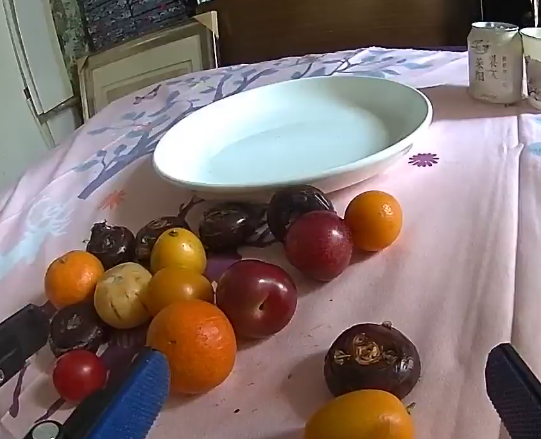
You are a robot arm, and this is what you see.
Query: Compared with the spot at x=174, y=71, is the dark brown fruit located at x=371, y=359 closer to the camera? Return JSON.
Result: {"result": true}
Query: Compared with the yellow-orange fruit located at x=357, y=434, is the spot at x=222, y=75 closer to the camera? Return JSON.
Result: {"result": false}
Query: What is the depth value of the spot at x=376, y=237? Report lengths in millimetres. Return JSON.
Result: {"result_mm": 221}
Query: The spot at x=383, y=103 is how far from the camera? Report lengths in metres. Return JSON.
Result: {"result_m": 0.386}
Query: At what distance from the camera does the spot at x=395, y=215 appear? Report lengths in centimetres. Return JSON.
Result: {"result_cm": 22.1}
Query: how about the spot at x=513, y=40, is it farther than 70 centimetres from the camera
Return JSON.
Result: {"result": false}
